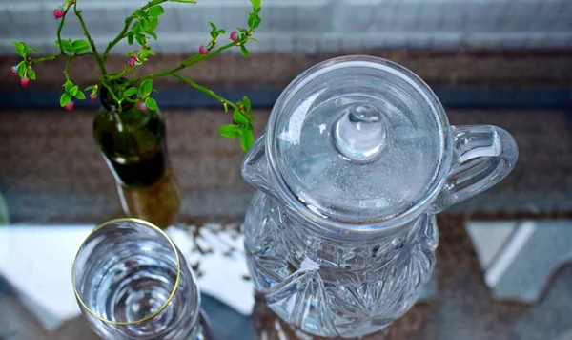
Measured from the camera, the farther of the pitcher handle and point <189, 139> is point <189, 139>.
Measured from the camera, the farther of the pitcher lid and point <165, 189> is point <165, 189>.
Measured from the camera, the farther of point <423, 53> and point <320, 75> is point <423, 53>.
